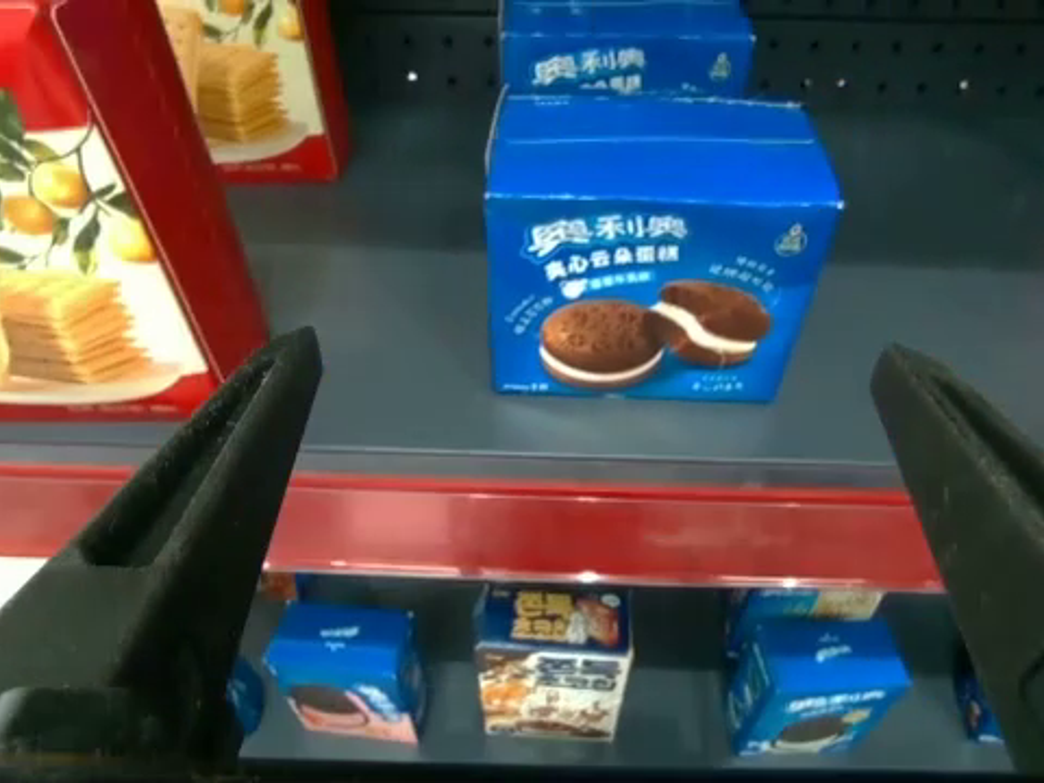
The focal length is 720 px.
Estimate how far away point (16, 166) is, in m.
0.194
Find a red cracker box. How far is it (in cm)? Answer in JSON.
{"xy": [48, 290], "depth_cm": 22.3}
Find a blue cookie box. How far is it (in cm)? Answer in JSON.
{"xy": [623, 46], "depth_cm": 31.6}
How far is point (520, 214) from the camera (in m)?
0.227
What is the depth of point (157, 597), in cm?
7.5
